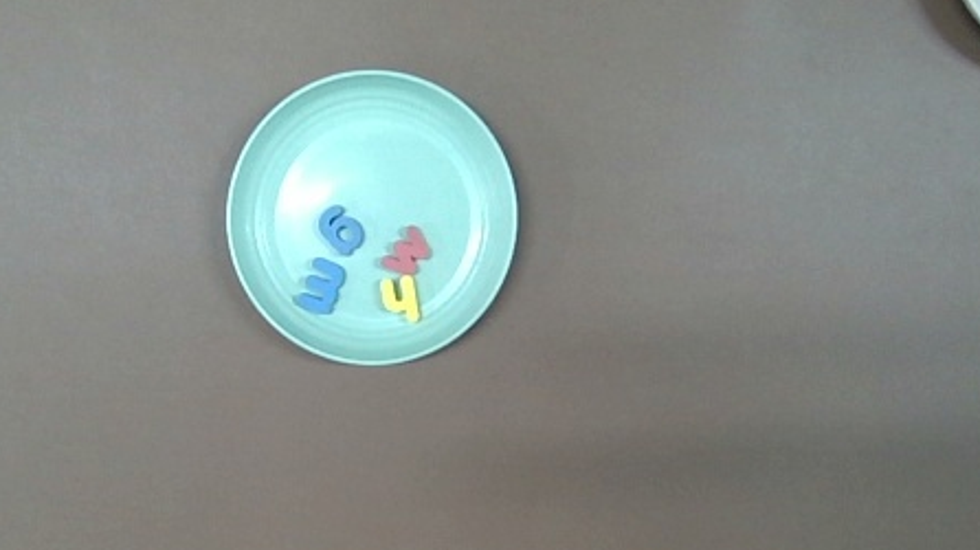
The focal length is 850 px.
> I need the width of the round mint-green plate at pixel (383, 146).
My estimate is 19.9cm.
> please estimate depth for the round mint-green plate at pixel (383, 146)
59.1cm or so.
